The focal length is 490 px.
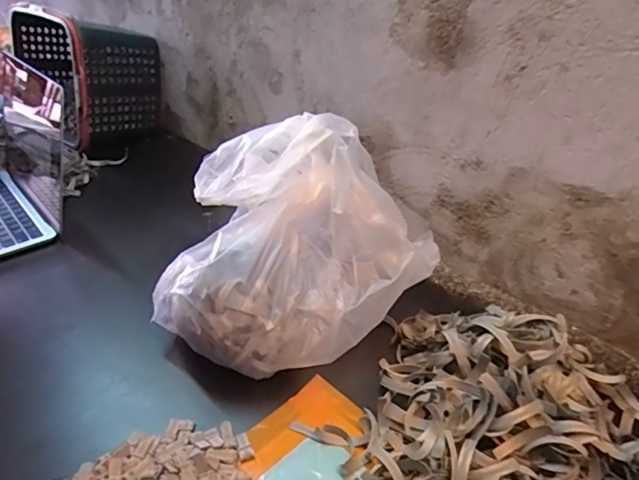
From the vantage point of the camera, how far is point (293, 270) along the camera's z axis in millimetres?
494

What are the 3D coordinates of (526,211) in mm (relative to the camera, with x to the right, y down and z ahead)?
(234, -32, 551)

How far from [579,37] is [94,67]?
0.887 m

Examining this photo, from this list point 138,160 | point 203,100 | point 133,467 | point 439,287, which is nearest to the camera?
point 133,467

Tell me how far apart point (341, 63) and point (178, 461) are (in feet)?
1.740

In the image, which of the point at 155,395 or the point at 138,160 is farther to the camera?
the point at 138,160

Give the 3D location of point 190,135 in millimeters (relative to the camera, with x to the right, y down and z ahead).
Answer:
(-286, -231, 1081)

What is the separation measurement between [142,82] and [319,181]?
28.85 inches

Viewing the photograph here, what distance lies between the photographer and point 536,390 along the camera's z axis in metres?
0.422

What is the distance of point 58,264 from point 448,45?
58.0cm

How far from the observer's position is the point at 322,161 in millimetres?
536

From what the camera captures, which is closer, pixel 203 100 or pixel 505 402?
pixel 505 402

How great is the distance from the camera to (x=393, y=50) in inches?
23.80

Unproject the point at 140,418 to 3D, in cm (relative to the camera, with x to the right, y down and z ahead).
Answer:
(-16.6, 16.5, 45.2)

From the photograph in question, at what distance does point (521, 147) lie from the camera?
530 millimetres

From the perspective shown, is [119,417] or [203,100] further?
[203,100]

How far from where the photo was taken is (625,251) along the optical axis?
0.487m

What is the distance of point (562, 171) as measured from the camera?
19.82 inches

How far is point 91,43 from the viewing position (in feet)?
3.110

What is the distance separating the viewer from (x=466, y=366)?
441 mm

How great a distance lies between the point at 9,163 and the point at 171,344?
69.6cm

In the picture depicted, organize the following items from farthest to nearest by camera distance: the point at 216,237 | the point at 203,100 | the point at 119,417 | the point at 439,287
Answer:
the point at 203,100
the point at 439,287
the point at 216,237
the point at 119,417

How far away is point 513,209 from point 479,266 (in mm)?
98
